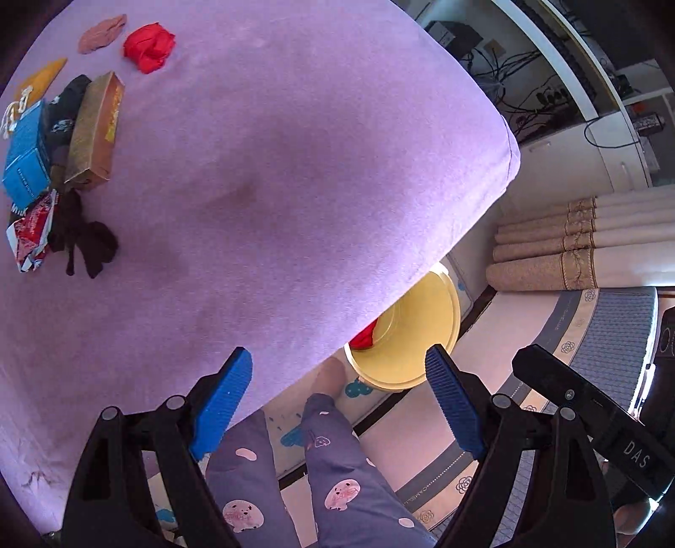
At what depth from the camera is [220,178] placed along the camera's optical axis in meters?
0.165

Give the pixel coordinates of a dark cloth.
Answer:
[82,240]

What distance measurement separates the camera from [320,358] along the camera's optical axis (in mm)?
199

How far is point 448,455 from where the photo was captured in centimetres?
45.4

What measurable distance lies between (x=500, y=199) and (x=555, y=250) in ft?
1.368

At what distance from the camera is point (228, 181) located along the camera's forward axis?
0.166m

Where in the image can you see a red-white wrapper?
[31, 229]

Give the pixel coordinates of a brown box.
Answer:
[95,132]

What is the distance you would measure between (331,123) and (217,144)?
0.091 m

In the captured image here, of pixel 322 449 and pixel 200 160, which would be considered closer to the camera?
pixel 200 160

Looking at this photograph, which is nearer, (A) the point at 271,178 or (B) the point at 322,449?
(A) the point at 271,178

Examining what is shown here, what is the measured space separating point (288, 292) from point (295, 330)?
2.8 cm

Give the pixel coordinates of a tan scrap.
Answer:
(101, 33)

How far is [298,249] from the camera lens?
0.177m

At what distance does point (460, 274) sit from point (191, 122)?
0.901 m

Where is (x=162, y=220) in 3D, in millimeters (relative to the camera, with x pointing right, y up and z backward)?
(-130, 45, -155)

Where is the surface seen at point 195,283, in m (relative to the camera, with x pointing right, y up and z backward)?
(-0.100, -0.001, -0.161)

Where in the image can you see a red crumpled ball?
[149,46]

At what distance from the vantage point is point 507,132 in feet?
0.829

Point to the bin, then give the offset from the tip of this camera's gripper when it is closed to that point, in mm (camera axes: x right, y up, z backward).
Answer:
[426, 337], offset (228, -109, -507)

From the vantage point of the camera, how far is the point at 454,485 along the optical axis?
0.365 metres

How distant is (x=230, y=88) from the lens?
16.2 centimetres

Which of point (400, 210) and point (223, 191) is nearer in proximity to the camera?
point (223, 191)
